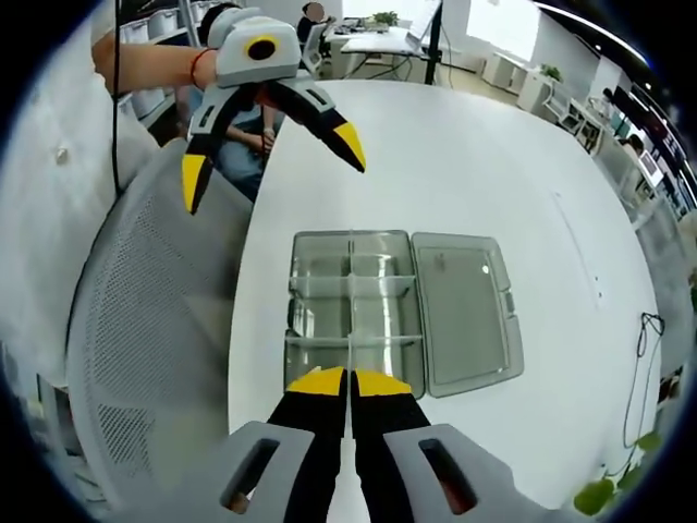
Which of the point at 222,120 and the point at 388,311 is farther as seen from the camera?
the point at 388,311

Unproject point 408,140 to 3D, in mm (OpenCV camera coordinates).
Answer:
(110, -234, 370)

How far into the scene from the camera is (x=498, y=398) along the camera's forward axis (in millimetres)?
184

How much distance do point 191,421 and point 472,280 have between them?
351 millimetres

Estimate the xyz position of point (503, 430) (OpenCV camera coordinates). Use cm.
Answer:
(17.3, 18.5, 16.4)

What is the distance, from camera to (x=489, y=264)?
0.229 m

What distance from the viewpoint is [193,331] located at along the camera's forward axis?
212 millimetres

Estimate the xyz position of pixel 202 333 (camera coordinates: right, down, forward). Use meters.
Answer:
(-0.172, 0.079, 0.221)

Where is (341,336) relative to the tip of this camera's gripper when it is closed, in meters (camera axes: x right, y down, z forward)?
(-0.012, 0.008, 0.097)

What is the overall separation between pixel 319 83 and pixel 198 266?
0.628m

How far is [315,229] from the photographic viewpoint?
281mm

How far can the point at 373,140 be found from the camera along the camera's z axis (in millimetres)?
367

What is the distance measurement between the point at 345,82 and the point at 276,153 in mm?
403

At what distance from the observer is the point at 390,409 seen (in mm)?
70

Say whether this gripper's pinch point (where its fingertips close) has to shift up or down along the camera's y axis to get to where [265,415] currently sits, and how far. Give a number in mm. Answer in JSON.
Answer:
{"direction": "down", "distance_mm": 88}

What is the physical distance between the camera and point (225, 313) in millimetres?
260

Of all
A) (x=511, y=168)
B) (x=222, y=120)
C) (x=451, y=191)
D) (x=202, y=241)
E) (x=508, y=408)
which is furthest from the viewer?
(x=511, y=168)

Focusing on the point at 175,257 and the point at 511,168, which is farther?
the point at 511,168

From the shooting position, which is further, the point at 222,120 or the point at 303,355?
the point at 303,355

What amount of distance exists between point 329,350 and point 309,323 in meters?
0.035

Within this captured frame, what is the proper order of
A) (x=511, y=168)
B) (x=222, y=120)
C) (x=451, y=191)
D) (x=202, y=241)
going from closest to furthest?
1. (x=222, y=120)
2. (x=202, y=241)
3. (x=451, y=191)
4. (x=511, y=168)

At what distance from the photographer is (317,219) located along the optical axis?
0.287 metres

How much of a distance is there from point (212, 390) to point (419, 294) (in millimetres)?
258

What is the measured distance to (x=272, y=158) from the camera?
35.1 centimetres

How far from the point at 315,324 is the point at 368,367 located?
0.069 meters

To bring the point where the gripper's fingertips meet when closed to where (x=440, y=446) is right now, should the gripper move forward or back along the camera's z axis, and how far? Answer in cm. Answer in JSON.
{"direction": "back", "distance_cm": 7.9}

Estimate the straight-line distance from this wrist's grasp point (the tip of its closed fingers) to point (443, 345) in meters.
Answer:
0.107
